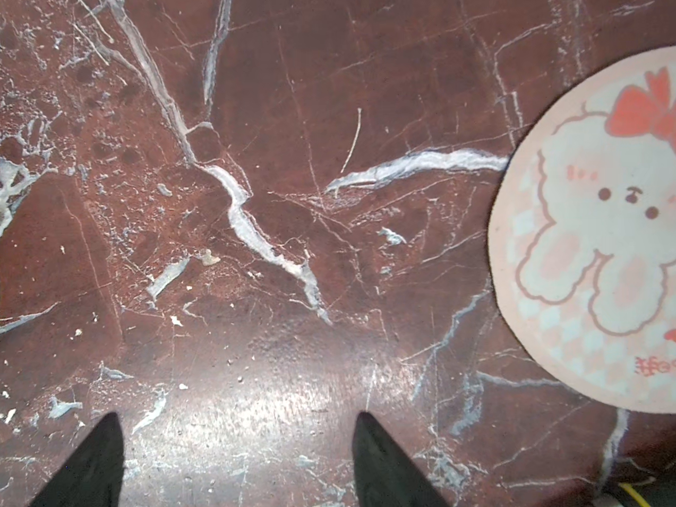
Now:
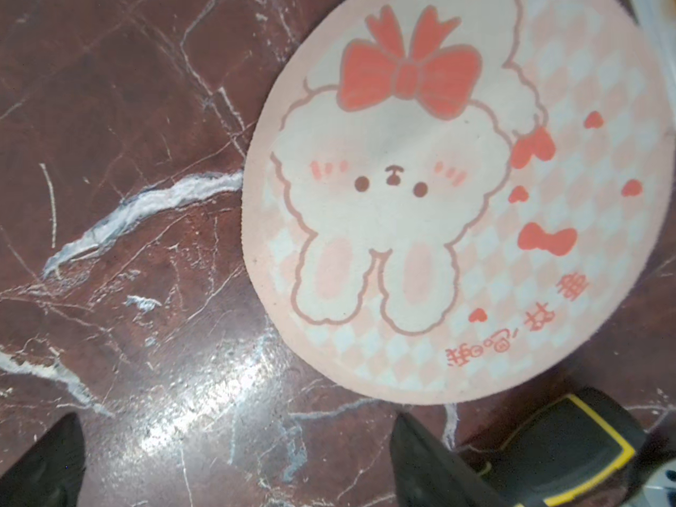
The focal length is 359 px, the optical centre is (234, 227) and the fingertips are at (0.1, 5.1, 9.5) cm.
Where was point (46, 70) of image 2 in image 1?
[391, 45]
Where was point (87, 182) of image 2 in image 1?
[387, 131]
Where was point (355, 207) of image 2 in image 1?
[593, 211]
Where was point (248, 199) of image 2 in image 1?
[509, 179]
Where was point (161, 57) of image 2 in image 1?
[477, 59]
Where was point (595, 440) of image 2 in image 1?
out of view
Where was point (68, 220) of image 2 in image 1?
[361, 154]
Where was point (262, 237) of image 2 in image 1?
[510, 212]
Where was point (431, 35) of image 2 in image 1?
out of view
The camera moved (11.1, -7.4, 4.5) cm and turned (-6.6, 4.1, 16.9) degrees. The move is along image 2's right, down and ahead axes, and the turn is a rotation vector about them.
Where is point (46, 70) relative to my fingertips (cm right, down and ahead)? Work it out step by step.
Same point in image 1: (391, 45)
Lens distortion: small
Without the rotation = (391, 45) rotated by (6.6, -4.1, -16.9) degrees = (304, -42)
Parallax in x = 304 - 46 = 258 px
Pixels from centre = 304 - 234 = 70 px
Depth = (focal length * move right - pixels from centre * move ahead) / parallax = (359 * 11.1 - 70 * 4.5) / 258 = (3984.9 - 315) / 258 = 3669.9 / 258 = 14.2 cm
Right of the camera ~ -7.4 cm
Down from the camera ~ -5.8 cm
Offset = (right, down, depth) - fingertips = (-7.4, -5.8, 14.2) - (0.1, 5.1, 9.5) = (-7.5, -10.9, 4.7) cm
If I closed now, would that point be between the fingertips? no
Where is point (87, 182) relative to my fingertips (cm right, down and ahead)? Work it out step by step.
Same point in image 1: (387, 131)
Lens distortion: small
Without the rotation = (387, 131) rotated by (6.6, -4.1, -16.9) degrees = (323, 51)
Parallax in x = 323 - 87 = 236 px
Pixels from centre = 323 - 234 = 89 px
Depth = (focal length * move right - pixels from centre * move ahead) / parallax = (359 * 11.1 - 89 * 4.5) / 236 = (3984.9 - 400.5) / 236 = 3584.4 / 236 = 15.2 cm
Right of the camera ~ -6.2 cm
Down from the camera ~ -1.7 cm
Offset = (right, down, depth) - fingertips = (-6.2, -1.7, 15.2) - (0.1, 5.1, 9.5) = (-6.3, -6.8, 5.7) cm
If I closed now, would that point be between the fingertips? no
